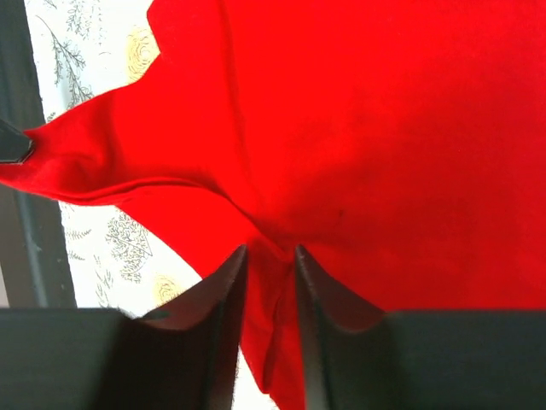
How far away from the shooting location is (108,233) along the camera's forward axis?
234 mm

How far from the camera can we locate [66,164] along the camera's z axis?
0.165m

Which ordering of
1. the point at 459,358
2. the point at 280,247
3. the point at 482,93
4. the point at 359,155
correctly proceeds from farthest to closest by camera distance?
1. the point at 280,247
2. the point at 359,155
3. the point at 482,93
4. the point at 459,358

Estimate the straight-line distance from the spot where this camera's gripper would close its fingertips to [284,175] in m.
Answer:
0.034

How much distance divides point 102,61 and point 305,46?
0.463ft

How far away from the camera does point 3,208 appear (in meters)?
0.306

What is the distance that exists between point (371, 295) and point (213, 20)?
138 mm

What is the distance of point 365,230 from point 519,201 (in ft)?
0.180

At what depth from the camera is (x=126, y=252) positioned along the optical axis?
0.749 ft

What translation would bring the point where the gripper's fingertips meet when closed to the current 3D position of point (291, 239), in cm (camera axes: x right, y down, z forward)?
(1.0, -0.5, 0.6)

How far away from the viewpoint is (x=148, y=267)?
0.220 metres

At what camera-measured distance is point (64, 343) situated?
0.032 m

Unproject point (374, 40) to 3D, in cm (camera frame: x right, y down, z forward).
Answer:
(3.8, -6.3, 12.5)

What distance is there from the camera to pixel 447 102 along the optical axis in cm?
11.8

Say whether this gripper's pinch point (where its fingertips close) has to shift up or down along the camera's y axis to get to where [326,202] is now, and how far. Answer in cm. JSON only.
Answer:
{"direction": "up", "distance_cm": 2.2}

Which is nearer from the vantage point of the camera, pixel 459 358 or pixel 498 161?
pixel 459 358

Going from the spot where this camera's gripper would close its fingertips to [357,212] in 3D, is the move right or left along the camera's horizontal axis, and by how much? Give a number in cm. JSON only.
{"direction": "right", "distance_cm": 3.7}

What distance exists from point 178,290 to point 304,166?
0.119 metres

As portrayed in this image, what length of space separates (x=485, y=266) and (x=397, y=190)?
4.2cm

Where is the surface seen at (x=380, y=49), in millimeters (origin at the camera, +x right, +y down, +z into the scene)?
(40, -60, 125)

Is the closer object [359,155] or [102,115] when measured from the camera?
[359,155]

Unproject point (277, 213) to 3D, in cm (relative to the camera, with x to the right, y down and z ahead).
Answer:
(0.2, 0.2, 15.3)

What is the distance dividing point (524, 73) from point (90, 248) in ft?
0.884

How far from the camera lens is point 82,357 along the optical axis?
0.102 ft

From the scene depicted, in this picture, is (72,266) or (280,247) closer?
(280,247)

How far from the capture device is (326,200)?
0.480 ft

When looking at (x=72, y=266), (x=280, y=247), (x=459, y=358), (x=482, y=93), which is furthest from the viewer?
(x=72, y=266)
